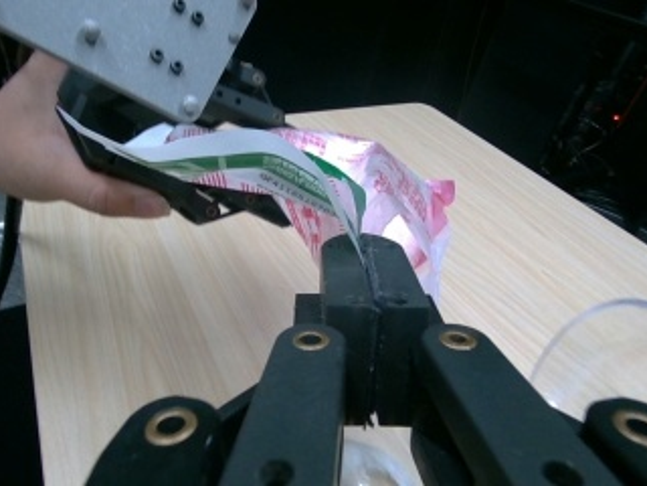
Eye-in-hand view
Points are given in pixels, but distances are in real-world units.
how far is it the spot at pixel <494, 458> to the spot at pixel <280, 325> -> 11.5 inches.
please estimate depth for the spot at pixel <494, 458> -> 2.0 inches.
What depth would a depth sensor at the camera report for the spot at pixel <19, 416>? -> 12.8 inches.
